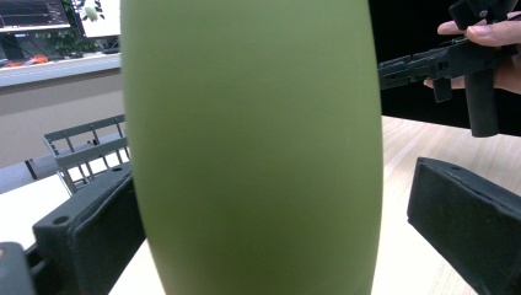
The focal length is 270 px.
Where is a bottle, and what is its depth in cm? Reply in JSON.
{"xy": [251, 148], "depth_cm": 4.4}
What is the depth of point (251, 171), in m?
0.04
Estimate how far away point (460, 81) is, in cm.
30.9
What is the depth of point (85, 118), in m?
1.44
